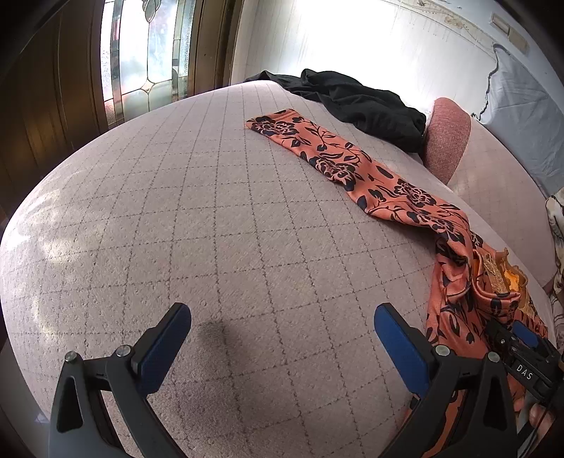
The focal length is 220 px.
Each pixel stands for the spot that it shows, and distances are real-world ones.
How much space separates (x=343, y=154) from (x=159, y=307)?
0.968 ft

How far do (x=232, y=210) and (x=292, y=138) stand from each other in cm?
15.9

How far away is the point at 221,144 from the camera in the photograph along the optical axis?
255 mm

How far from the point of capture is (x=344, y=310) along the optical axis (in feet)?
0.49

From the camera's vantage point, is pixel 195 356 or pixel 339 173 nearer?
pixel 195 356

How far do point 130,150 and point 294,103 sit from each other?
1.130ft

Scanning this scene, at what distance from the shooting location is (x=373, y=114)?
13.85 inches

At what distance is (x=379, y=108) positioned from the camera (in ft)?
1.16

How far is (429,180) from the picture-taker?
36.7 centimetres

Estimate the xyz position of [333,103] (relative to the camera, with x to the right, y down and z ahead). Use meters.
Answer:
(0.117, -0.313, 0.405)

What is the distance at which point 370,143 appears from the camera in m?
0.36

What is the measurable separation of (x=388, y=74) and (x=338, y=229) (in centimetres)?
75.2

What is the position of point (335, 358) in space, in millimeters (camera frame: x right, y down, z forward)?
(35, 76, 125)

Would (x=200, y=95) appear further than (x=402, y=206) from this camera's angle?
Yes

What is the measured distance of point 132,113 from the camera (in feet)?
1.68

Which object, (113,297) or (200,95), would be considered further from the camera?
(200,95)

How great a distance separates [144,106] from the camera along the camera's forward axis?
1.769ft

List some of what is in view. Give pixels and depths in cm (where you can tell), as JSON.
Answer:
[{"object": "crumpled black garment", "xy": [363, 102], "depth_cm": 36.7}, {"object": "pale quilted bed cover", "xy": [211, 229], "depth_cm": 16.8}, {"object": "light blue cloth", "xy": [521, 116]}]
